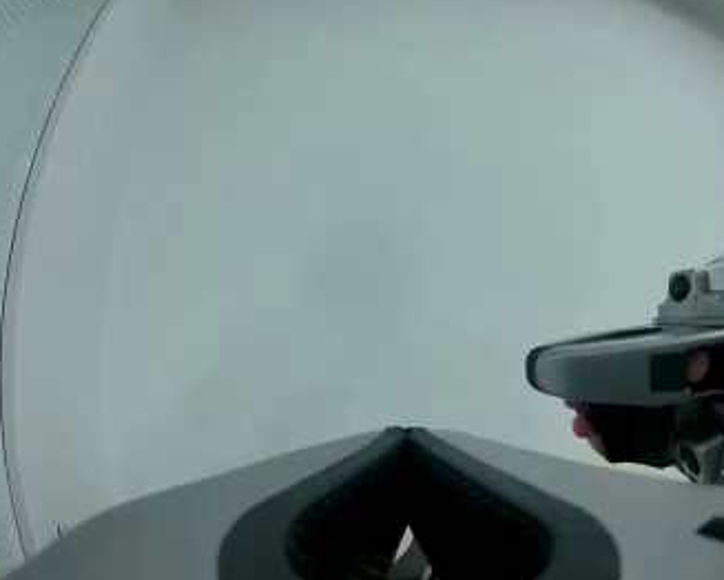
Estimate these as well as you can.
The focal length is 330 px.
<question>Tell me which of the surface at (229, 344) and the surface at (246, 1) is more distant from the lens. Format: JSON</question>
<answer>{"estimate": "surface at (246, 1)"}</answer>
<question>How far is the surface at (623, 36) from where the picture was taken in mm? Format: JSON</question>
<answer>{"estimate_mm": 875}</answer>
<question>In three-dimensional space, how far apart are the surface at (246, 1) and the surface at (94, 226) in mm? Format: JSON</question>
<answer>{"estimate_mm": 877}</answer>
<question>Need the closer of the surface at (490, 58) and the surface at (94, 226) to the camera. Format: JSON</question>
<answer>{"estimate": "surface at (94, 226)"}</answer>
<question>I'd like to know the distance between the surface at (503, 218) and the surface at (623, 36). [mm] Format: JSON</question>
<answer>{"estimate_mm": 1062}</answer>
